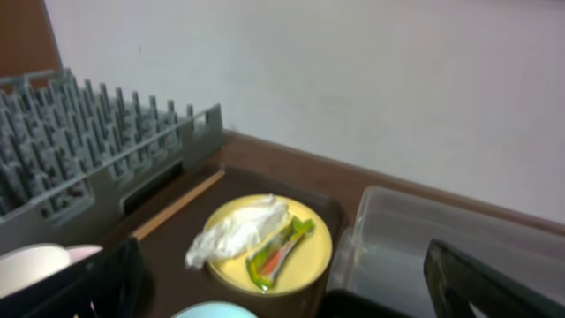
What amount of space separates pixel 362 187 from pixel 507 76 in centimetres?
30.4

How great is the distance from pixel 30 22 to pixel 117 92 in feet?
1.340

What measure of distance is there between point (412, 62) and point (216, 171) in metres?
0.422

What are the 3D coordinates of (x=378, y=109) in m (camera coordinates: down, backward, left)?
(-0.096, -0.573, -0.197)

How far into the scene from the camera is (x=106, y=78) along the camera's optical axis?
866 millimetres

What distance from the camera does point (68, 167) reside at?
1.736ft

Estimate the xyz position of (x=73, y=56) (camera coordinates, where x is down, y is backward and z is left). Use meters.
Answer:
(-0.318, -0.888, 0.645)

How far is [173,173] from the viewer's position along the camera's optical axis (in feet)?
1.777

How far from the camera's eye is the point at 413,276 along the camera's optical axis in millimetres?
394

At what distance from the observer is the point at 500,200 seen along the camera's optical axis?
546 mm

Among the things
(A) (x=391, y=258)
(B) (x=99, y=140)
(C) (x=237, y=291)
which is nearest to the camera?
(C) (x=237, y=291)

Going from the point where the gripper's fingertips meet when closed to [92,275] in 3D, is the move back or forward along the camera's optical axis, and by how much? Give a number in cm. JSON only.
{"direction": "back", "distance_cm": 2.4}

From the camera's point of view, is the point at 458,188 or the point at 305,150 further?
the point at 305,150

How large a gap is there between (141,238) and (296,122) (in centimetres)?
39.7

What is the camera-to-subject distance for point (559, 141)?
1.552ft

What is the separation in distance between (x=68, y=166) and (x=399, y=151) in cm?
64.6

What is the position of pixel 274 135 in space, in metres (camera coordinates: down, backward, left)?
(-0.054, -0.699, 0.012)

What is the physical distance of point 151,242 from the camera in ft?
1.343

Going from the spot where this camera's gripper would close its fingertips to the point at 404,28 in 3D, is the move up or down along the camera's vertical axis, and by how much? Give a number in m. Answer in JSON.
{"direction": "up", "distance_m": 0.261}

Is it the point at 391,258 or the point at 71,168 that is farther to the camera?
the point at 71,168

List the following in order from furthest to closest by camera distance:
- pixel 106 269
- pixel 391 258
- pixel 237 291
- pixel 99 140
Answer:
pixel 99 140 → pixel 391 258 → pixel 237 291 → pixel 106 269

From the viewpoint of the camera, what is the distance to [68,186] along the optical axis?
35.4 centimetres

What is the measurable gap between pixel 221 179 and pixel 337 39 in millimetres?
353

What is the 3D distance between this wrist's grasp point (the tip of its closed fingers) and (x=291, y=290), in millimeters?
284

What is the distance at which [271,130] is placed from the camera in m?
0.698

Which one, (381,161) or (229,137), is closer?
(381,161)

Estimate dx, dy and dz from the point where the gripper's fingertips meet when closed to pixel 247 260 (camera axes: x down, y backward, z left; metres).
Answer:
(0.099, -0.279, 0.042)
